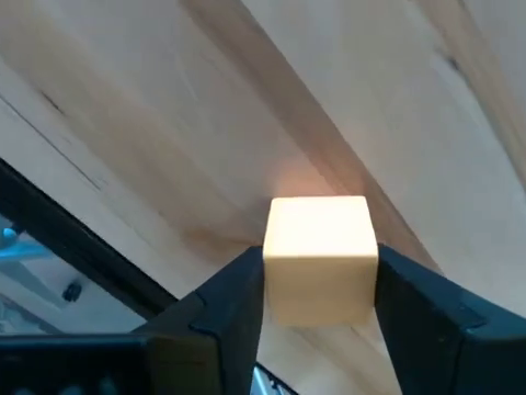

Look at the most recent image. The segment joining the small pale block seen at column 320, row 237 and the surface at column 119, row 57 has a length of 8 cm.
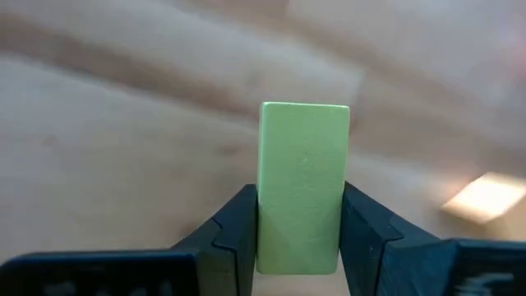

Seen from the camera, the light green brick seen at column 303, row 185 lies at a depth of 9 cm.
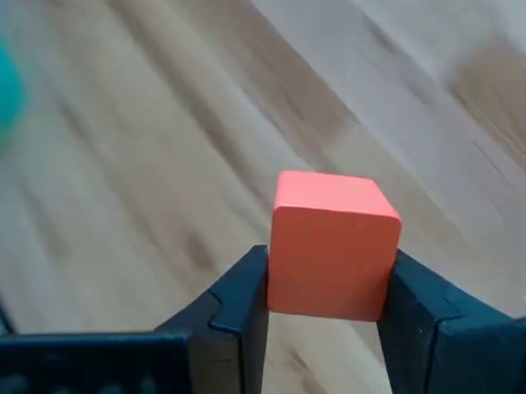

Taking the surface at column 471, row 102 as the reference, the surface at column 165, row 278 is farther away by 11 cm.
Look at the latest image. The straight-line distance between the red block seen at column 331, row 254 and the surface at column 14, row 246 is 41 cm.
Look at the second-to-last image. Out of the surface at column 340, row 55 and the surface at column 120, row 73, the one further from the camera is the surface at column 340, row 55.
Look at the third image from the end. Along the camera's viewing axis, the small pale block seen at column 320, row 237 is 10 cm out.
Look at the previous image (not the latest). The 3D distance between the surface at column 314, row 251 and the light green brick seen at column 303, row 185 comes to 2 cm.
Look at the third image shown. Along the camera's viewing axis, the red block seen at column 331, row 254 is 8 cm out.
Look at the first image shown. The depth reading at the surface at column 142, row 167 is 12 cm.
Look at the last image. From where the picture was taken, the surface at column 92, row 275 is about 33 cm away.
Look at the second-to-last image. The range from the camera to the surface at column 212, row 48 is 13 cm.
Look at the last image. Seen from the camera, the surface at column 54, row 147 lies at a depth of 35 cm.
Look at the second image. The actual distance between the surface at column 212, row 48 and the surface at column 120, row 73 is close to 4 cm.
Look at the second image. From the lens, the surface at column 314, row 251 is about 9 cm away.
